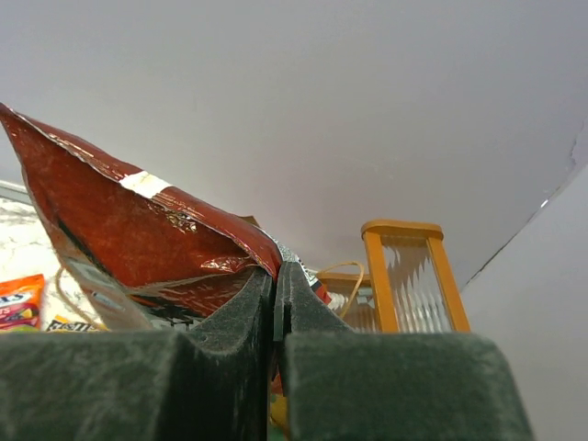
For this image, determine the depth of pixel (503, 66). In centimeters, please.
40 cm
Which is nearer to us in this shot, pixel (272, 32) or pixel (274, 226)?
pixel (272, 32)
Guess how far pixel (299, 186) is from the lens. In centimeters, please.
61 cm
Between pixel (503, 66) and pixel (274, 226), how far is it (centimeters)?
44 cm
